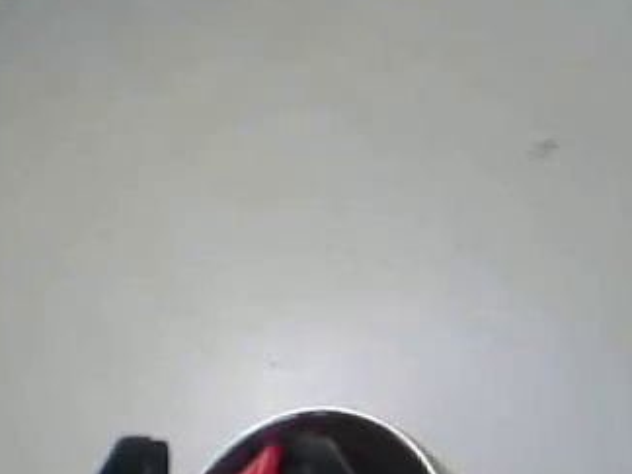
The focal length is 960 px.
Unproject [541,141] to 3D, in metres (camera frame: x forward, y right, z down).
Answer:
(0.339, 0.077, -0.033)

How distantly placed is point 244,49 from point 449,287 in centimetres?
19.0

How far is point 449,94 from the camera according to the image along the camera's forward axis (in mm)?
374

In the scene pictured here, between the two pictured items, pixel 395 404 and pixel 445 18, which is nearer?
pixel 395 404

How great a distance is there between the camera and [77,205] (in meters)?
0.438

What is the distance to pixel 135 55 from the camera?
0.496 meters

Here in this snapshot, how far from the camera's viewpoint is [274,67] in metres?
0.435

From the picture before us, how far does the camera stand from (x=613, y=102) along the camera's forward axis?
336mm

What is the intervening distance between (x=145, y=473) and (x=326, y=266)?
0.806ft

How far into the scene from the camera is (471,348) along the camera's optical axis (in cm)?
29.9

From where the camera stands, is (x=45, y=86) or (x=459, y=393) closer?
(x=459, y=393)

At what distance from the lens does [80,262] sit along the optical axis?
1.348ft

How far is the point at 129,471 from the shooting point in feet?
0.336

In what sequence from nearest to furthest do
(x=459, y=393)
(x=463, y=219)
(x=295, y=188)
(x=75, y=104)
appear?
(x=459, y=393)
(x=463, y=219)
(x=295, y=188)
(x=75, y=104)

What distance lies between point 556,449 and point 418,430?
1.60 inches

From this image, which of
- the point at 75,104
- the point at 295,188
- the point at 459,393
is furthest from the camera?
the point at 75,104

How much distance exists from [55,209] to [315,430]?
0.875 ft

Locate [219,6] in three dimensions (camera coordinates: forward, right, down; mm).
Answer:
(488, -49, -117)

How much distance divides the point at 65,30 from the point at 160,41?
3.51 inches

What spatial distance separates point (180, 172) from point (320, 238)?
0.092 metres

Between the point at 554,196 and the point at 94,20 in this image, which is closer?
the point at 554,196

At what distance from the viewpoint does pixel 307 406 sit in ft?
1.025

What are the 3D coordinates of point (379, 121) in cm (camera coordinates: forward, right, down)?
(38.1, 2.5, -4.5)
